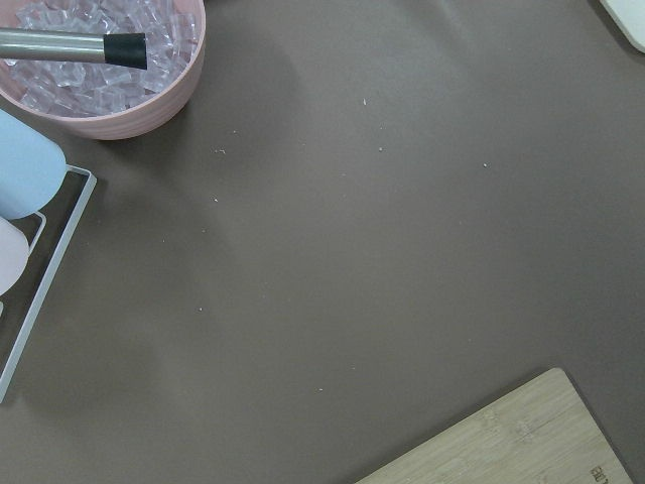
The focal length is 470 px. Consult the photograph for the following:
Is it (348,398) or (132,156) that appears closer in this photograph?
(348,398)

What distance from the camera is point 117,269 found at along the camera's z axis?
0.443 meters

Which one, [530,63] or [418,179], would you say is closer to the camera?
[418,179]

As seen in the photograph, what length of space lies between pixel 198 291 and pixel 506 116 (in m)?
0.379

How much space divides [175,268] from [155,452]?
0.161m

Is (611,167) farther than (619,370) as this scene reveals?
Yes

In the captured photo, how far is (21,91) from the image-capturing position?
415 mm

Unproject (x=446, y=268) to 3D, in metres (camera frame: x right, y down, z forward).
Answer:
(0.122, 0.024, 0.463)

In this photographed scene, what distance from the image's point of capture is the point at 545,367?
440 millimetres

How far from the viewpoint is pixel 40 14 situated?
17.36 inches

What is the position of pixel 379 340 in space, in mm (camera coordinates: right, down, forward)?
(53, 89, 438)

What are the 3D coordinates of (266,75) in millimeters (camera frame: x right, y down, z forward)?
(-62, -186, 516)

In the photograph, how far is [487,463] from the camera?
0.399 metres

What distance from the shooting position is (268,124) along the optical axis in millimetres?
498

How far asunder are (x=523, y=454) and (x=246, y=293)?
282 millimetres

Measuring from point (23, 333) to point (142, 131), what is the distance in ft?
0.686

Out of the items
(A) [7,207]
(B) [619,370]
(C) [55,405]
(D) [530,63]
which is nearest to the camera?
(A) [7,207]

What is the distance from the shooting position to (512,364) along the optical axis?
43.9 cm

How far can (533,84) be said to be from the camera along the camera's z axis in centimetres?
53.5

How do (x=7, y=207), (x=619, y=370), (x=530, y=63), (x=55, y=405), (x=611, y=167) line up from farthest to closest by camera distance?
(x=530, y=63)
(x=611, y=167)
(x=619, y=370)
(x=55, y=405)
(x=7, y=207)

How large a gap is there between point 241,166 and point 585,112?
0.389 metres

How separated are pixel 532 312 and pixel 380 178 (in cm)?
19.9

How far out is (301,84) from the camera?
1.690 feet
